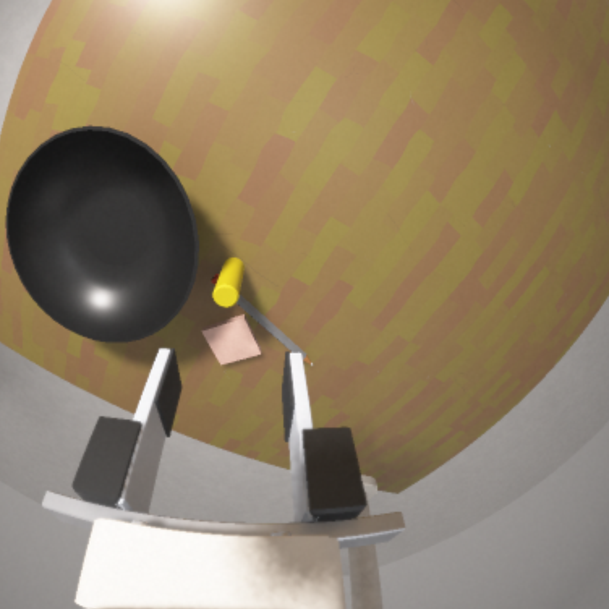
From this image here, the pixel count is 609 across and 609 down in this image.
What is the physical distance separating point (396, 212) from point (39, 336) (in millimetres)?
436

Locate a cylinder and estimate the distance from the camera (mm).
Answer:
(229, 282), 219 mm

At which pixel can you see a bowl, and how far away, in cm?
(102,234), 23.2 cm

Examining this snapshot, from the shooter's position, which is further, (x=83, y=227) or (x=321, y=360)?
(x=321, y=360)

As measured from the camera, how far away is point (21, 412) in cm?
129.0

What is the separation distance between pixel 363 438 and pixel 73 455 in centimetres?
224.8

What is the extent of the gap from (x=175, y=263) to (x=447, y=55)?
310 mm

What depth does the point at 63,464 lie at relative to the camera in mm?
1604

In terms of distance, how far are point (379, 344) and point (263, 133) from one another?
9.48 inches

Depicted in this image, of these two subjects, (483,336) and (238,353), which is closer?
(238,353)

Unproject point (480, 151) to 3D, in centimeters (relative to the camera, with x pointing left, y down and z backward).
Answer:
(-17.1, -14.4, -23.2)

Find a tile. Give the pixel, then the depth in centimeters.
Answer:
[232, 339], 29.9 centimeters

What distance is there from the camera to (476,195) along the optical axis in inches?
9.98

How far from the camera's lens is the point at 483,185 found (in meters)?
0.249

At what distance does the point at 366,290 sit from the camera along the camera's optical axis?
295 millimetres

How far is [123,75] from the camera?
17.0 cm

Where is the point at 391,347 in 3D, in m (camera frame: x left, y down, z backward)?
(-0.099, 0.047, -0.333)

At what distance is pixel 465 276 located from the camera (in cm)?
29.6

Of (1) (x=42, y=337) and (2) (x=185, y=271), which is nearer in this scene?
(2) (x=185, y=271)

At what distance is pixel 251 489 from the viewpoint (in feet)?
5.790

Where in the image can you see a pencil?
[268, 324]
